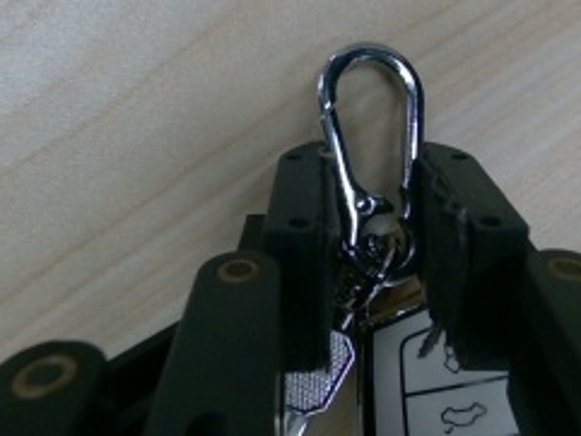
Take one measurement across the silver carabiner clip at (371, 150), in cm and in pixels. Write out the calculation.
Physical size ≈ 4.3 cm
Edges: (371, 44), (371, 273)
Size in pixels = 273 - 44 = 229 px
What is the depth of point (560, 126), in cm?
11.5
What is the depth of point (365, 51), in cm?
10.0
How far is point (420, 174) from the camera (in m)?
0.089
